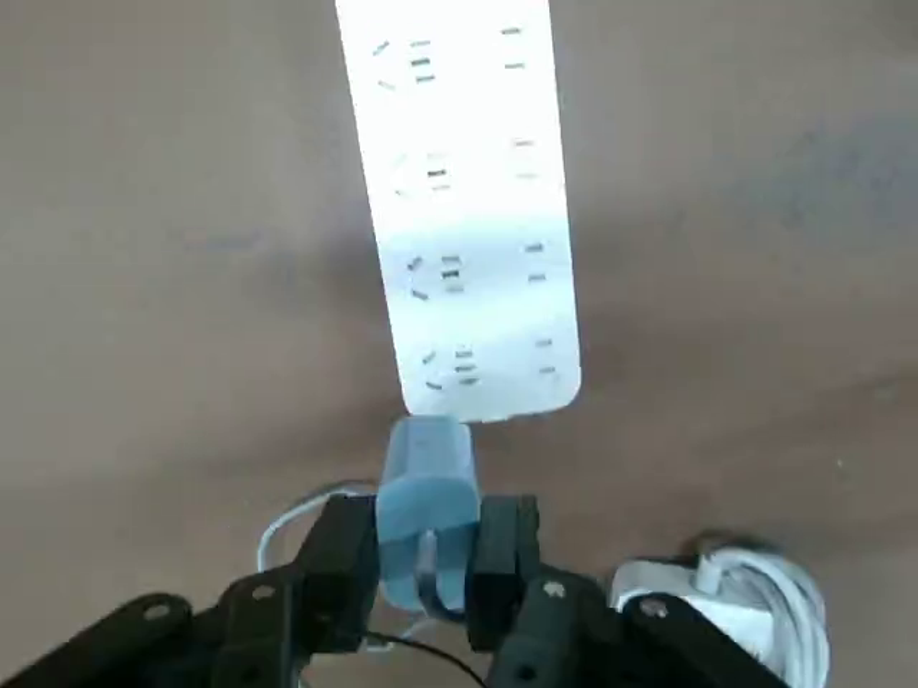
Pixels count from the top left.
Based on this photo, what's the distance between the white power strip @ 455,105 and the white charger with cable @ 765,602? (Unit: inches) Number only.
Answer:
10.8
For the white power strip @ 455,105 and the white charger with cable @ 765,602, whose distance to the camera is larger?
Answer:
white charger with cable
